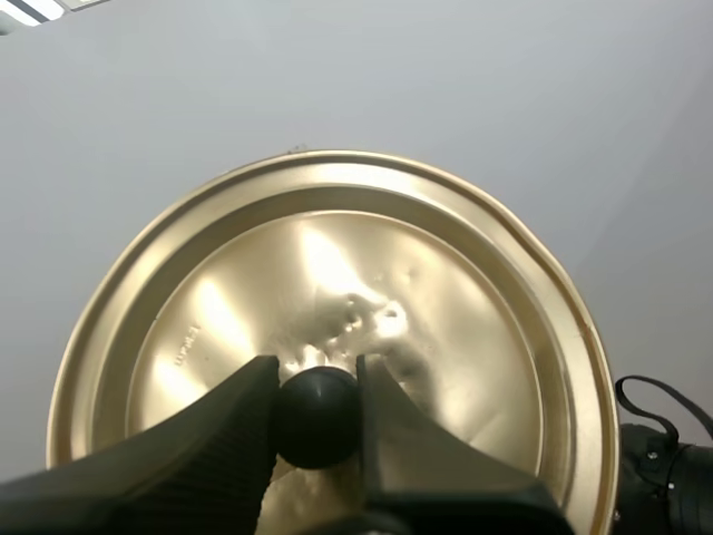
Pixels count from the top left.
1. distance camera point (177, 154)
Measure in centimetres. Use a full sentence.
Point (177, 154) lies at roughly 39.9 cm from the camera.
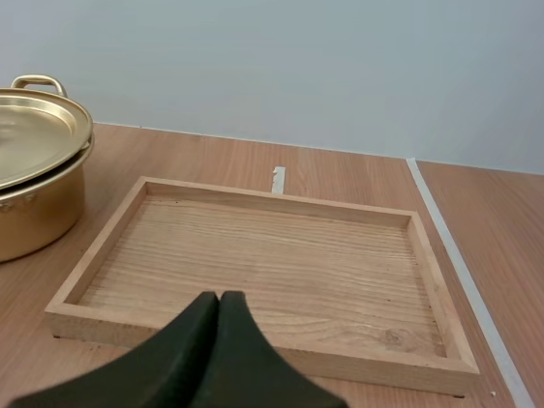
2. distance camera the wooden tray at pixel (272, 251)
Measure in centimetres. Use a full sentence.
The wooden tray at pixel (272, 251) lies at roughly 30.7 cm from the camera.
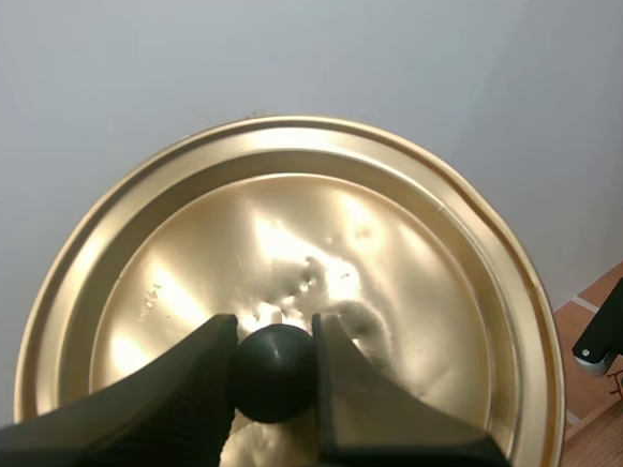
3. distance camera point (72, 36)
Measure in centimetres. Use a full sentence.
Point (72, 36) lies at roughly 30.0 cm from the camera.
